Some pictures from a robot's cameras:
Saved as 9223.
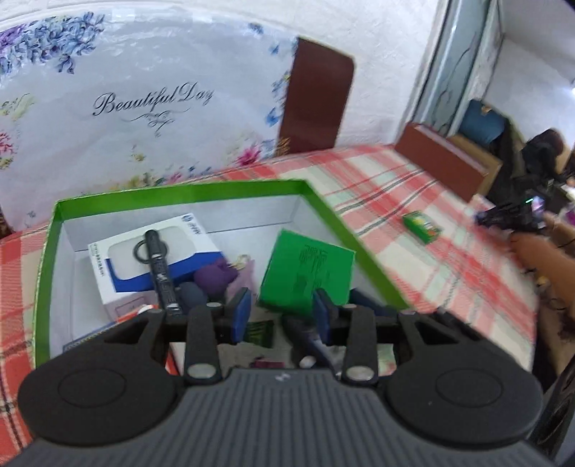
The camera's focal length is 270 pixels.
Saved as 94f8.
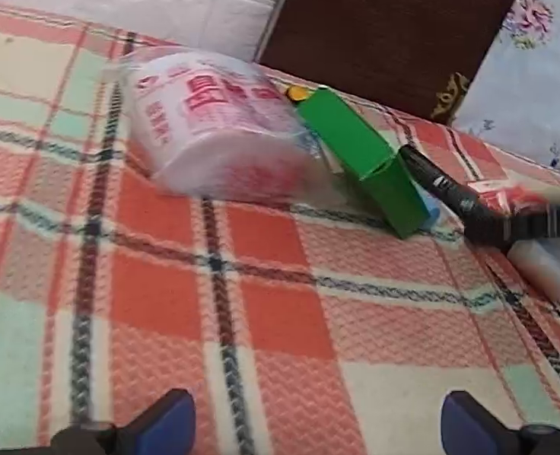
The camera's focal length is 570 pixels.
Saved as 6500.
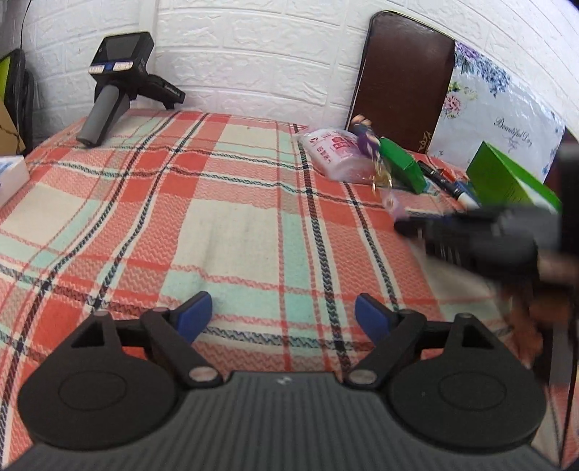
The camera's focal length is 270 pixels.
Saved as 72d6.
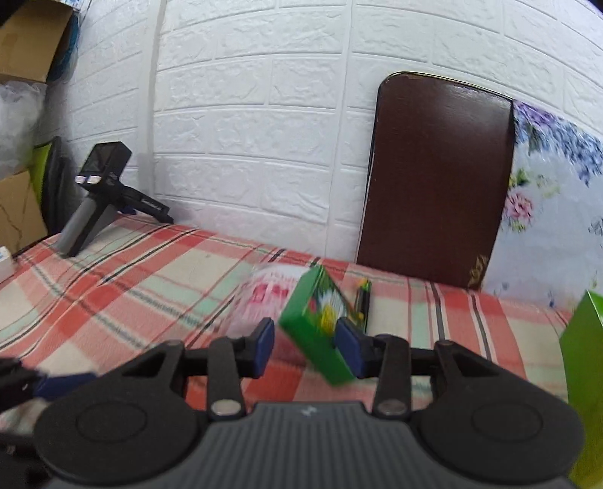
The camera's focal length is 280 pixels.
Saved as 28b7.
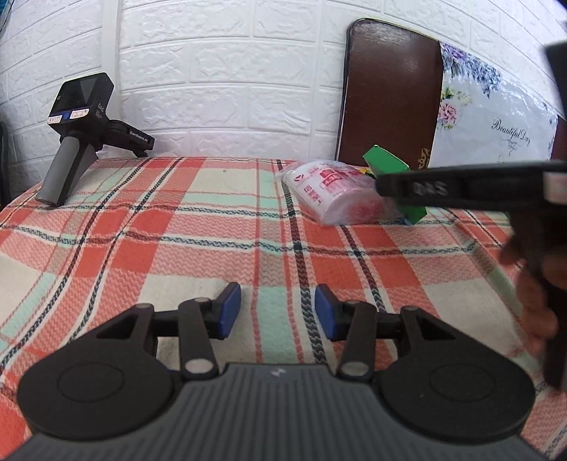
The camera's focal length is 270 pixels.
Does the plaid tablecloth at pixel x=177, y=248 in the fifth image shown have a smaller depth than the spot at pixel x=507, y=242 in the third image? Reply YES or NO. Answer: NO
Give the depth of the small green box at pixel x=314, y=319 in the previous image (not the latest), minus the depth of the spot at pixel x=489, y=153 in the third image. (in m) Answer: -0.167 m
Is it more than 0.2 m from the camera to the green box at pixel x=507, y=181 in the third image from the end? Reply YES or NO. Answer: YES
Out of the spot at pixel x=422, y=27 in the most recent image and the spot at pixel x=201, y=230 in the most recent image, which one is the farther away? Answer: the spot at pixel x=422, y=27 in the most recent image
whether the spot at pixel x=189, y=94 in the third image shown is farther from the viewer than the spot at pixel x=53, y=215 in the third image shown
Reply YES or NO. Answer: YES
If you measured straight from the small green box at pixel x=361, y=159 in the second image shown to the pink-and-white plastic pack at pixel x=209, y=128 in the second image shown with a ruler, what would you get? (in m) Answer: ~0.065 m
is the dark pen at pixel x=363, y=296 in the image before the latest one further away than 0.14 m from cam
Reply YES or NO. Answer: YES
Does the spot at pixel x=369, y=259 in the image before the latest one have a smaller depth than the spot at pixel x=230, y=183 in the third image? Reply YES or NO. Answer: NO
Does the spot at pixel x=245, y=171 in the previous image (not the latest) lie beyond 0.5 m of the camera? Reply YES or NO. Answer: NO
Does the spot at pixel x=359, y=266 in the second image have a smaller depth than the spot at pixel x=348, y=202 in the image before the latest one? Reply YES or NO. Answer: YES
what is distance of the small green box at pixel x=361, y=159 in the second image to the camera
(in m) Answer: ~0.239 m
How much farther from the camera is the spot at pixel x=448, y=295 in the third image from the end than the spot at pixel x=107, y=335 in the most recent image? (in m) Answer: 0.119 m
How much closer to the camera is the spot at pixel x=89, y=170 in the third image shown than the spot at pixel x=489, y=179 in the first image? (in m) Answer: 1.040 m
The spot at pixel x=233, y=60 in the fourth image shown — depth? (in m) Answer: ~0.314 m
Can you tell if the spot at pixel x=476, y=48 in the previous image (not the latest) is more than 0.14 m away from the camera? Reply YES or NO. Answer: YES
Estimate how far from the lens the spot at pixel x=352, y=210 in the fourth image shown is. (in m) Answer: ~0.359 m
